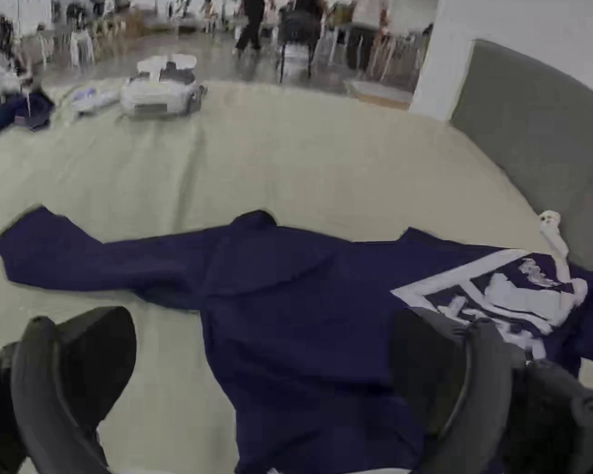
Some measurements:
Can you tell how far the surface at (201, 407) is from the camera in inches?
Estimated at 7.0 inches.
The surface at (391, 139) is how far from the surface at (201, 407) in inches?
I get 24.2 inches.
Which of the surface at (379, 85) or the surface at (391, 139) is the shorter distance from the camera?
The surface at (391, 139).
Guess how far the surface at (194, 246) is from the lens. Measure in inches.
About 10.1 inches.
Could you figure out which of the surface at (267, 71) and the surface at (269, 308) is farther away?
The surface at (267, 71) is the more distant one.
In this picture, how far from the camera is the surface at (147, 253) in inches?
The surface at (147, 253) sits about 9.3 inches away.
